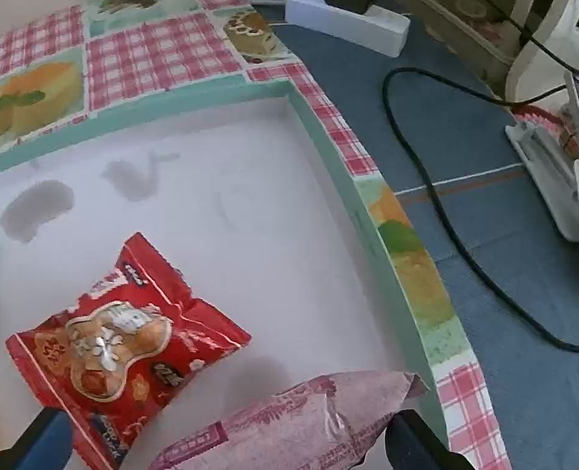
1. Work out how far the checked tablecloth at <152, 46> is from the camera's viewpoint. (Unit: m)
The checked tablecloth at <152, 46> appears at a camera distance of 0.300 m.
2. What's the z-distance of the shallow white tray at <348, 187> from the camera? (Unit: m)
The z-distance from the camera to the shallow white tray at <348, 187> is 0.192 m.
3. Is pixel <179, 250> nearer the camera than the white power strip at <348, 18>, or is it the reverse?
Weighing pixel <179, 250> against the white power strip at <348, 18> for camera distance, the nearer is pixel <179, 250>.
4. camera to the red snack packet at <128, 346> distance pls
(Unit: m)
From the lens, the red snack packet at <128, 346> is about 0.131 m away.
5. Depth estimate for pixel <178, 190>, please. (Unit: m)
Pixel <178, 190> is at a depth of 0.212 m.
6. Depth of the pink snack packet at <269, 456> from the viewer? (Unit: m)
The scene depth at the pink snack packet at <269, 456> is 0.087 m.
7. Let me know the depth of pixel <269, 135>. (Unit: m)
Looking through the camera, pixel <269, 135> is about 0.239 m away.
